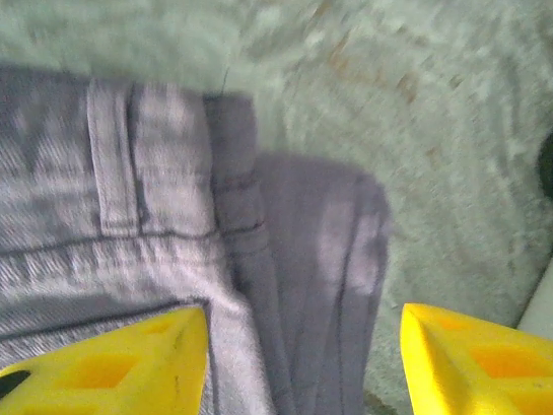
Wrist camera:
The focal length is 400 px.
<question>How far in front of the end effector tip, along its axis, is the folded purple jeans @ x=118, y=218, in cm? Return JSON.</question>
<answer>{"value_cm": 5.4}</answer>
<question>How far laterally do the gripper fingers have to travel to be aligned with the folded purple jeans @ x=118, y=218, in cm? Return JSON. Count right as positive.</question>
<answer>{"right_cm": -6.6}</answer>
